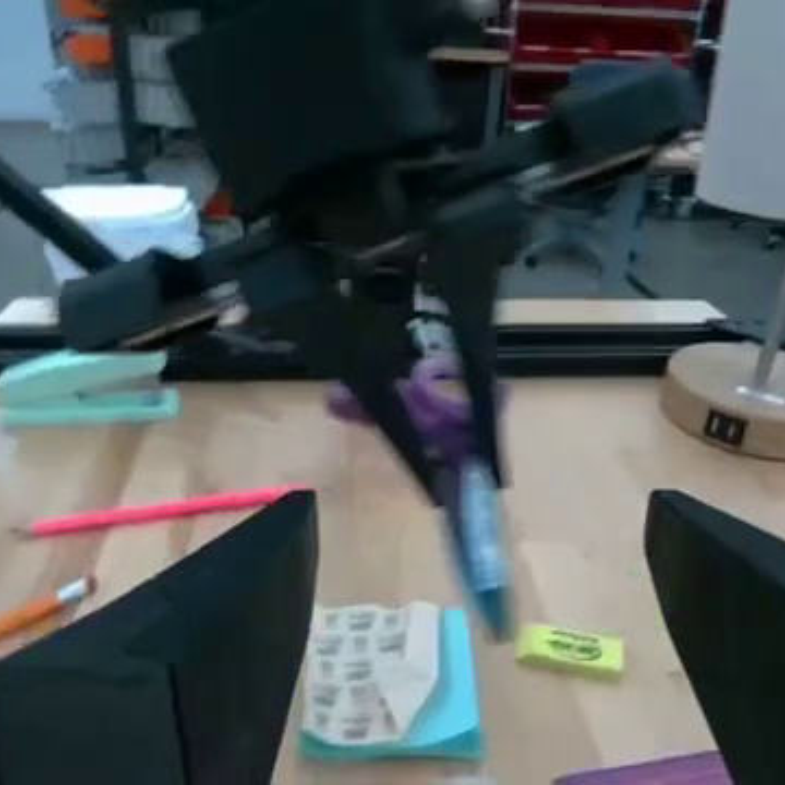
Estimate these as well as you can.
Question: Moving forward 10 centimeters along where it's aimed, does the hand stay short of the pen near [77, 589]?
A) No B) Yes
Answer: B) Yes

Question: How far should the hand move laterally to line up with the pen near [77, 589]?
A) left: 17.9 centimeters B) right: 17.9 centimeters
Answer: A) left: 17.9 centimeters

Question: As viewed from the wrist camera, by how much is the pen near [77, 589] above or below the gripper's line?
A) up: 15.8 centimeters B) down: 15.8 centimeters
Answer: B) down: 15.8 centimeters

